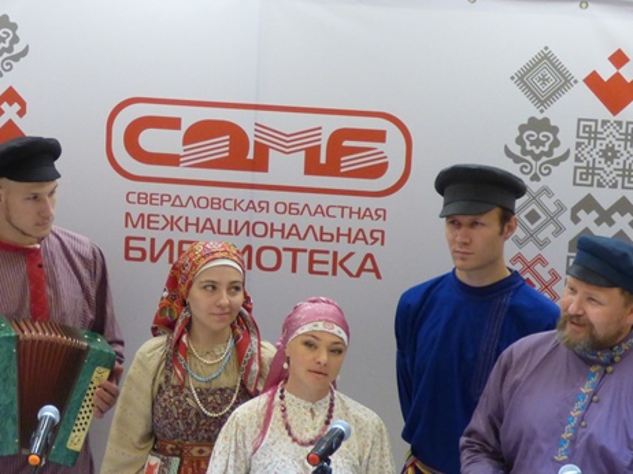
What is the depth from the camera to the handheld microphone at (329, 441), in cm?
562.0
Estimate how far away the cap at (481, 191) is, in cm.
627.0
